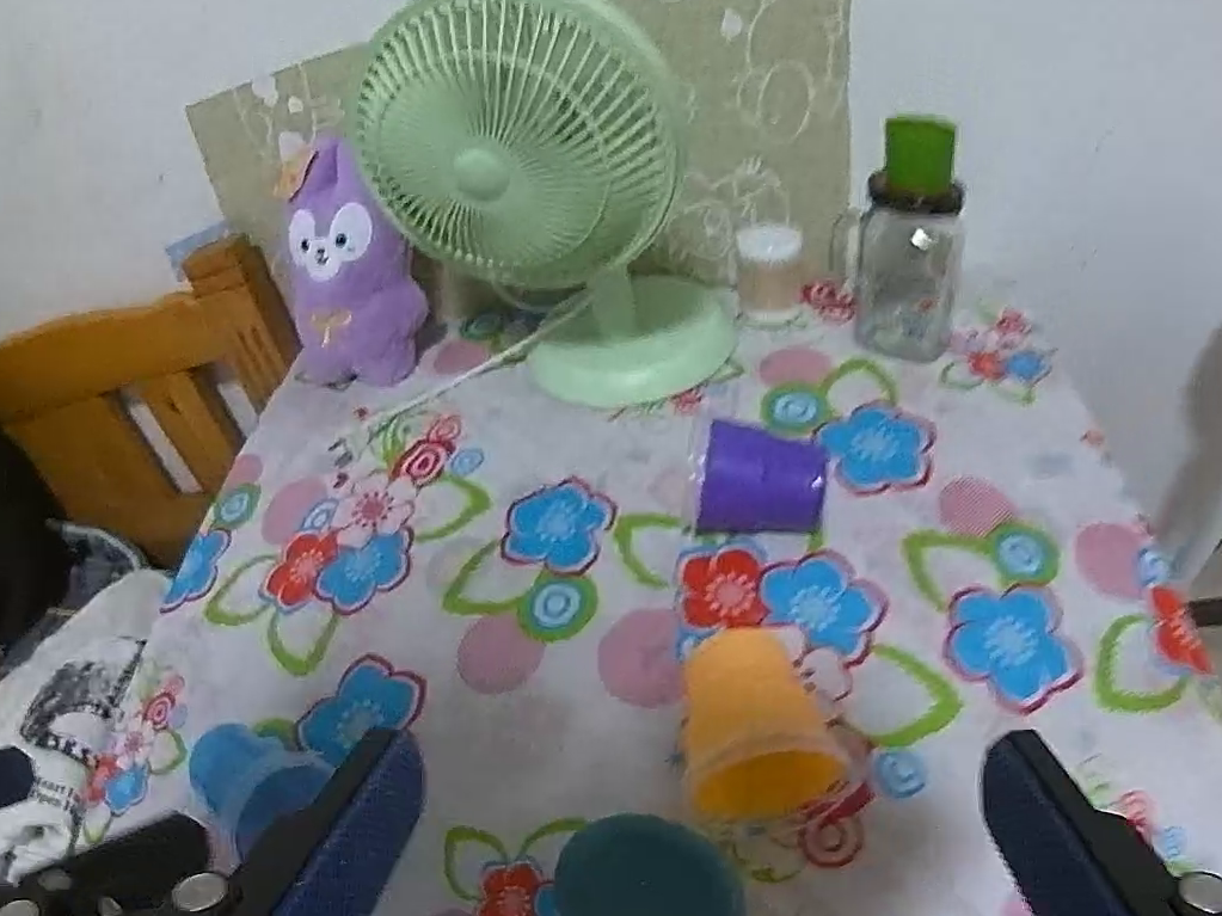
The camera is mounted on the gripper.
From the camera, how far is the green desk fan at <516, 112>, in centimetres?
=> Approx. 33.6 cm
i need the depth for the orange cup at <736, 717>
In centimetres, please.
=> Approx. 29.8 cm
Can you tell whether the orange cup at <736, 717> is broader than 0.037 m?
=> Yes
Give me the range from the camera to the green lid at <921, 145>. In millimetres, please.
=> Approx. 439 mm
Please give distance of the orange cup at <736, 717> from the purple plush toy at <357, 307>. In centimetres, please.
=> Approx. 48.1 cm
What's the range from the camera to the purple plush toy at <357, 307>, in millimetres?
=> Approx. 556 mm
